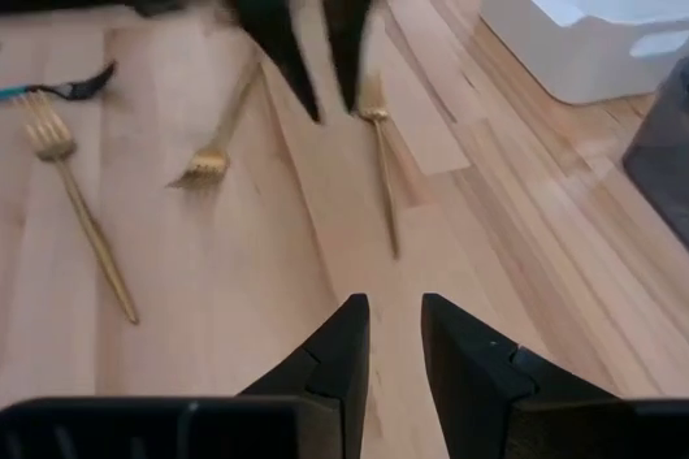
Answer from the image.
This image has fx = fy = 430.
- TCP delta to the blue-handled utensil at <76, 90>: left: 10 inches / up: 2 inches / forward: 11 inches
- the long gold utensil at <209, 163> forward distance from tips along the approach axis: 8 inches
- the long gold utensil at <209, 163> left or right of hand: left
